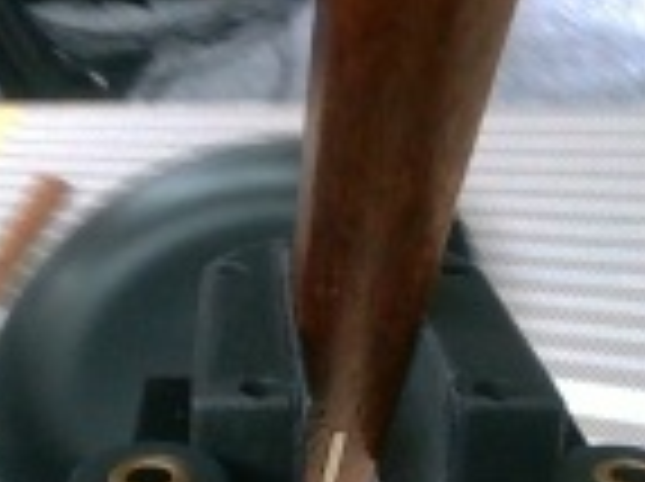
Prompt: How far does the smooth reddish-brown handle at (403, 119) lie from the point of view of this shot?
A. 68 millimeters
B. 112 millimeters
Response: A.

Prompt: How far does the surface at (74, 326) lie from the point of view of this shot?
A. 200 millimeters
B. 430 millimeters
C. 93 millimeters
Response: B.

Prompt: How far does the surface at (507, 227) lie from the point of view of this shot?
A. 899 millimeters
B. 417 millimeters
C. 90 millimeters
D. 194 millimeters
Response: B.

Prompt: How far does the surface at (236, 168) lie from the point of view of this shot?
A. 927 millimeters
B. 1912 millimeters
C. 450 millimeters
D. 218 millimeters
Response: C.

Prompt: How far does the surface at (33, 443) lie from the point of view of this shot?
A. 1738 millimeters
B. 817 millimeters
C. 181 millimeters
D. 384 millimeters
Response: D.

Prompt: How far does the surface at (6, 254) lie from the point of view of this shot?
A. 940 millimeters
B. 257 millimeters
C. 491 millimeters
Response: C.

